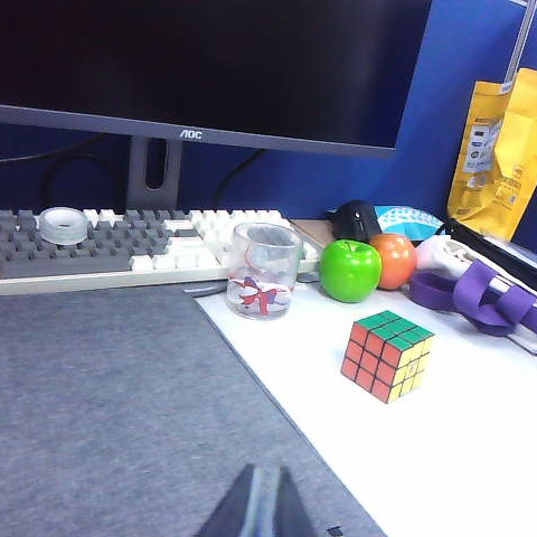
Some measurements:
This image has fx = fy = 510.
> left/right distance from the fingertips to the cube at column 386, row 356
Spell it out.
three inches right
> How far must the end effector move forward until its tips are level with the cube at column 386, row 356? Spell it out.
eleven inches
